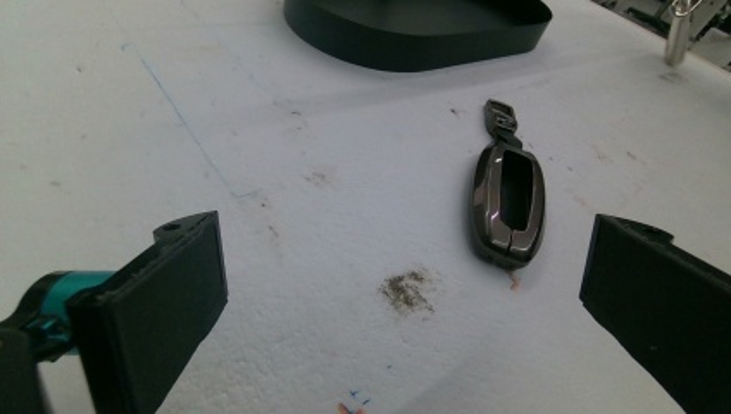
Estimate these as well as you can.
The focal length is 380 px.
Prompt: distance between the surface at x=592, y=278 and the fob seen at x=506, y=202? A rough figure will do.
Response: 0.11m

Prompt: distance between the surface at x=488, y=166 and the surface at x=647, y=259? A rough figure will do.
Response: 0.14m

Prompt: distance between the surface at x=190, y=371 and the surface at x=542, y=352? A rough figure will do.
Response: 0.14m

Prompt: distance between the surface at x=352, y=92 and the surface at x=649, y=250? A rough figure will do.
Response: 0.21m

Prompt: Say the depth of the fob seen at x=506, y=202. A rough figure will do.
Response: 0.20m

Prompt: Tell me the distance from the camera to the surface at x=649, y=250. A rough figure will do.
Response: 0.07m

